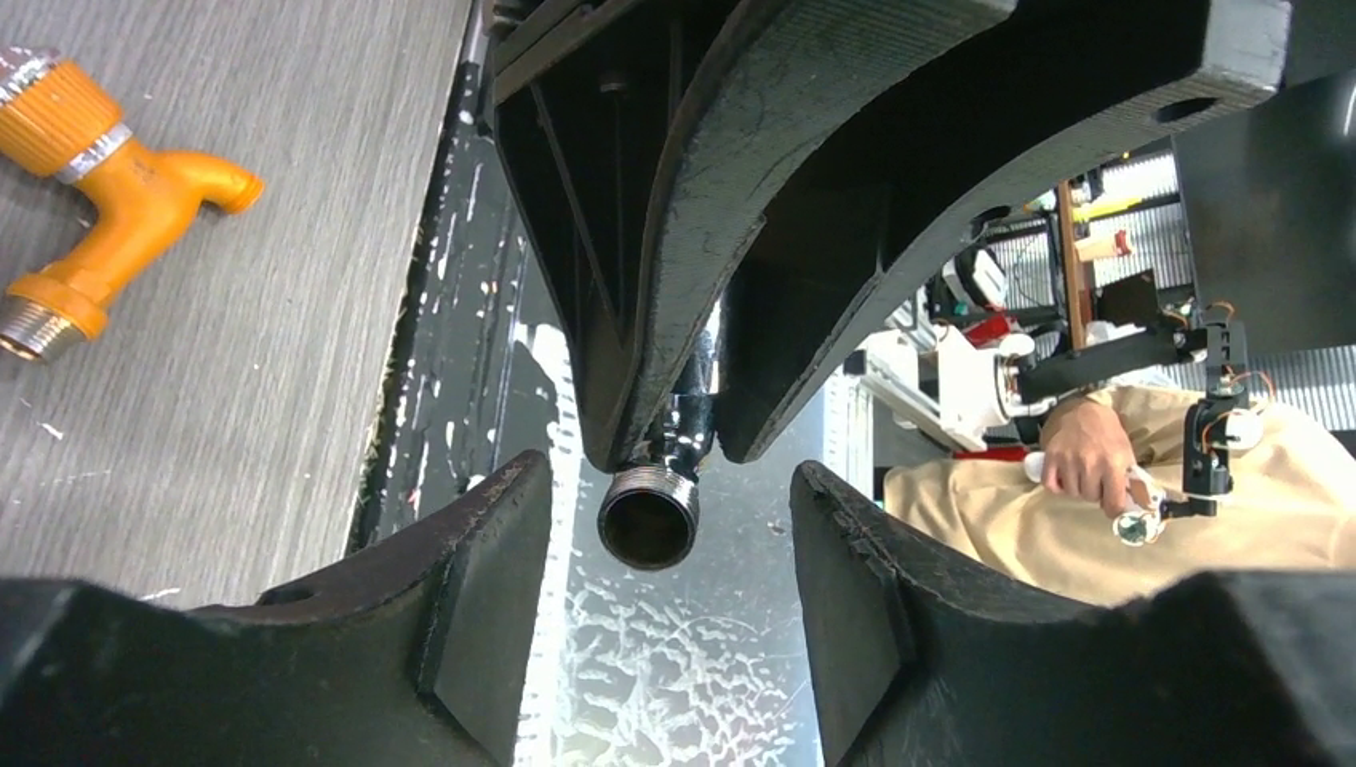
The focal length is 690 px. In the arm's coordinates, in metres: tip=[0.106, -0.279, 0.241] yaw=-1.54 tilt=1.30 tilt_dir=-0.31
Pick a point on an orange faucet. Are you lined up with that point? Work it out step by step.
Orange faucet: pixel (147, 187)
Spot straight below the gripper: (666, 470)
Error right in the image ≈ -0.065 m
Error up in the image ≈ 0.116 m
Image right, in the arm's axes = (cos(yaw), sin(yaw)) = (cos(-1.54), sin(-1.54)) = (0.031, -1.000)
Image up, in the arm's axes = (-sin(yaw), cos(yaw)) = (1.000, 0.031)
Move = error right × image right + error up × image up = -0.065 × (0.031, -1.000) + 0.116 × (1.000, 0.031) = (0.114, 0.069) m
Target = tip + move = (0.106, -0.279) + (0.114, 0.069) = (0.220, -0.210) m
Distance to move = √(0.114² + 0.069²) = 0.133 m
Lined up (within 0.02 m)? 0.133 ≥ 0.02, so no
